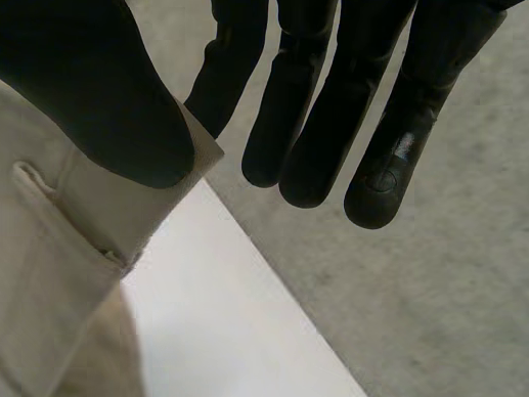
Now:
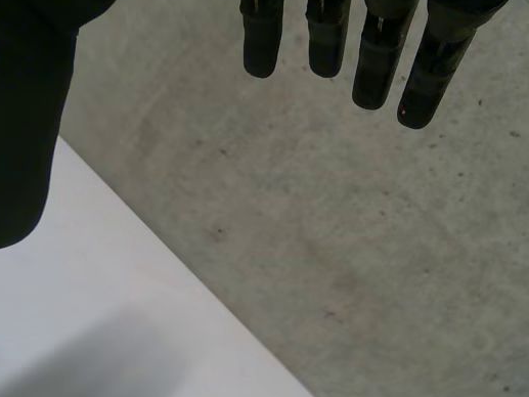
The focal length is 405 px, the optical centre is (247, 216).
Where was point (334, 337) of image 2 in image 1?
[417, 383]
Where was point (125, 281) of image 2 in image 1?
[251, 310]
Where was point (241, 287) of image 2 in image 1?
[340, 325]
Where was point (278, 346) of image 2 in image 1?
[367, 381]
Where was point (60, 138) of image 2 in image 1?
[210, 187]
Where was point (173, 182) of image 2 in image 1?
[293, 232]
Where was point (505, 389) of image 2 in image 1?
out of view
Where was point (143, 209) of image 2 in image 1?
[267, 250]
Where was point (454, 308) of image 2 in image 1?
out of view
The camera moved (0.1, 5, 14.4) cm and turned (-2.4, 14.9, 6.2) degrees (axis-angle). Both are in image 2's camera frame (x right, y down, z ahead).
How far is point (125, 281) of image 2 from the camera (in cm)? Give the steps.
Same point in image 1: (251, 310)
Lens distortion: small
Without the rotation = (251, 310) rotated by (2.4, -14.9, -6.2) degrees = (154, 299)
Shift in x = 154 − 125 = 29 px
Pixels from centre = 154 − 247 = -93 px
Depth = (focal length × move right − pixels from centre × move ahead) ÷ shift = (405 × 0.1 − (-93) × 14.4) ÷ 29 = (40.5 − (-1339.2)) ÷ 29 = 1379.7 ÷ 29 = 47.6 cm
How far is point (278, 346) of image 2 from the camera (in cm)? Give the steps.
Same point in image 1: (367, 381)
Lens distortion: small
Without the rotation = (367, 381) rotated by (2.4, -14.9, -6.2) degrees = (273, 347)
Shift in x = 273 − 278 = -5 px, too small to triangulate
Depth by eye ≈ 60.5 cm
